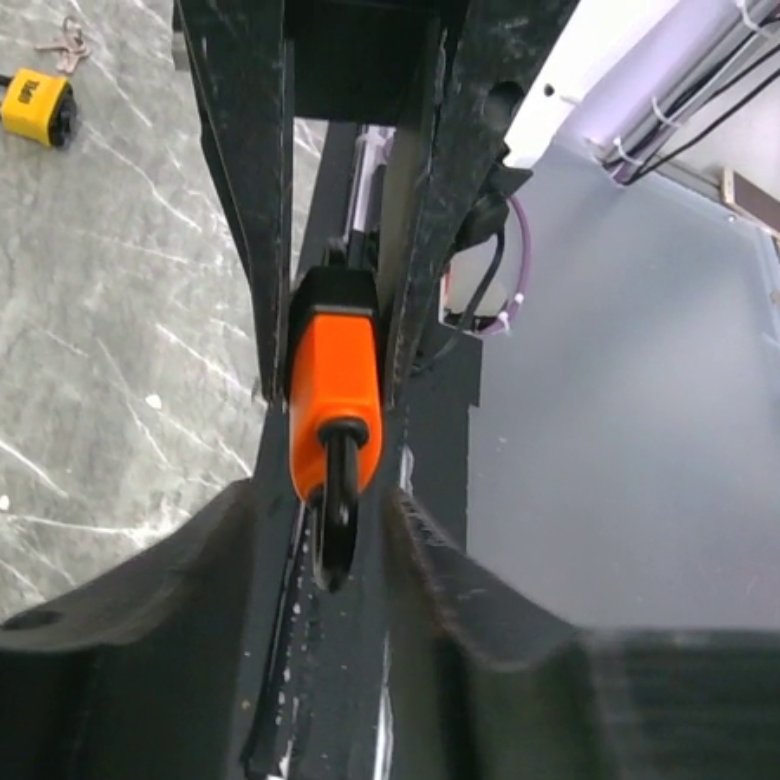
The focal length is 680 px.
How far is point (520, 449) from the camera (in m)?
0.53
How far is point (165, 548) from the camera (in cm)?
10.4
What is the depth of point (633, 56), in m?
0.68
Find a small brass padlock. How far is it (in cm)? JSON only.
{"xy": [39, 108], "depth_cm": 46.6}
